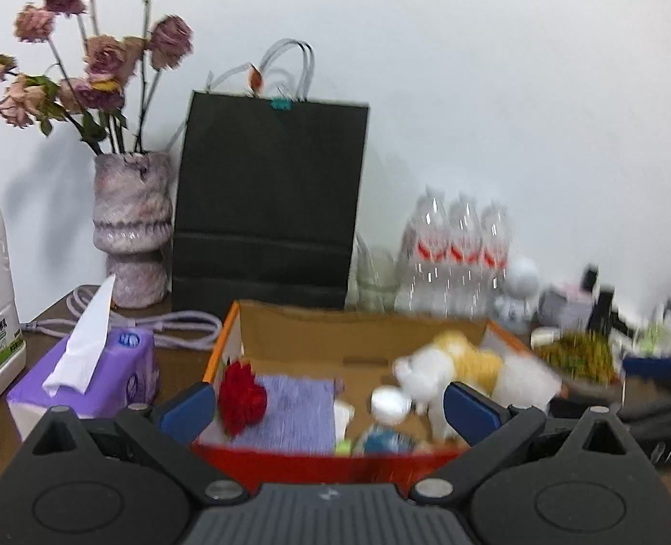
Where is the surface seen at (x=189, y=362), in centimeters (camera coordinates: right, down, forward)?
(-17.3, 10.5, 39.1)

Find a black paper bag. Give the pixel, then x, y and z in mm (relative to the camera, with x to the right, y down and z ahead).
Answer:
[270,199], at (-88, -100, 476)

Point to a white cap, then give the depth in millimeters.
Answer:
(387, 402), 346 millimeters

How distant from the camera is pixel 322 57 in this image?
51.9cm

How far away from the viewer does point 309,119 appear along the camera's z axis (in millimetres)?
458

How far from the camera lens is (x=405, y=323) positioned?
433 mm

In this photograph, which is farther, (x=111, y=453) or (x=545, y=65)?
(x=545, y=65)

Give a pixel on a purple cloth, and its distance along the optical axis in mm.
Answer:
(291, 406), 303 mm

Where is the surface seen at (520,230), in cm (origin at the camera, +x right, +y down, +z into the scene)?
(36.2, -8.7, 63.9)

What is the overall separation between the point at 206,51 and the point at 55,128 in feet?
1.094

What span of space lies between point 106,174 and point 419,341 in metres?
0.489

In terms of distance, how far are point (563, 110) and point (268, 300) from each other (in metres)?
0.673

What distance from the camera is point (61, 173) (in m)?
0.524

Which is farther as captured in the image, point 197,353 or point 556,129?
point 556,129

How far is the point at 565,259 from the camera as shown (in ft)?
2.193

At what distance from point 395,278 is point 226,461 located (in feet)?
1.518

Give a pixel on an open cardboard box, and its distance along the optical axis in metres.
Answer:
[357,333], 0.429 metres

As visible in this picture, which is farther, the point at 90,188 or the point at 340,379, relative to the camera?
the point at 90,188

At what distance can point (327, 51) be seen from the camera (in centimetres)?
51.7

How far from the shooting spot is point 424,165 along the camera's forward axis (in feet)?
1.934

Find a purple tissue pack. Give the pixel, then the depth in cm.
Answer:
(91, 377), 21.9 cm

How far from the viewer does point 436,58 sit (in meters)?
0.530
